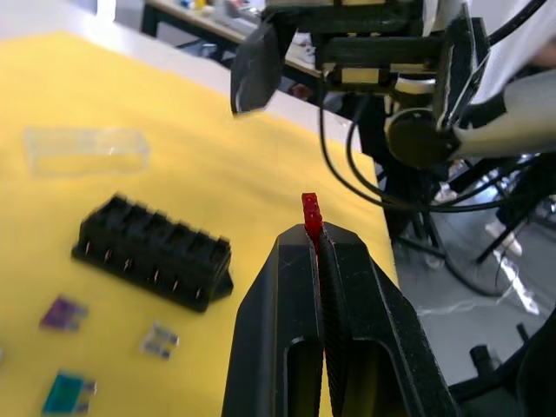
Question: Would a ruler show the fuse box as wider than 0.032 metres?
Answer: Yes

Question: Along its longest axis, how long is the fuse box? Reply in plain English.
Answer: Measured end to end, the fuse box is approximately 0.108 metres.

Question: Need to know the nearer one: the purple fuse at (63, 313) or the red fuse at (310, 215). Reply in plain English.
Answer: Of the purple fuse at (63, 313) and the red fuse at (310, 215), the lower depth value goes to the red fuse.

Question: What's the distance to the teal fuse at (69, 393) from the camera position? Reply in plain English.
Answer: From the viewpoint of this photo, the teal fuse at (69, 393) is 0.164 metres away.

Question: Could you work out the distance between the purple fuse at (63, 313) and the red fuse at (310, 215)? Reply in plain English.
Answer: The purple fuse at (63, 313) and the red fuse at (310, 215) sit about 0.176 metres from each other.

